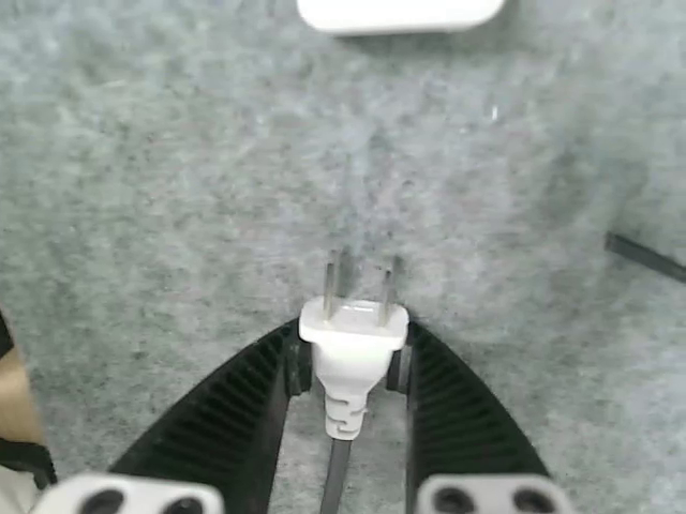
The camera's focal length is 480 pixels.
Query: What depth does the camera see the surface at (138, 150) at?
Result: 9.9 centimetres
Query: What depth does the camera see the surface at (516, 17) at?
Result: 8.2 centimetres
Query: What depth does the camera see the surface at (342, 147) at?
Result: 9.5 centimetres
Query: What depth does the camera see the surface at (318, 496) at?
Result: 14.4 centimetres
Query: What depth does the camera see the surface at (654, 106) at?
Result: 8.6 centimetres
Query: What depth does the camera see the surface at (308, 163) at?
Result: 9.7 centimetres
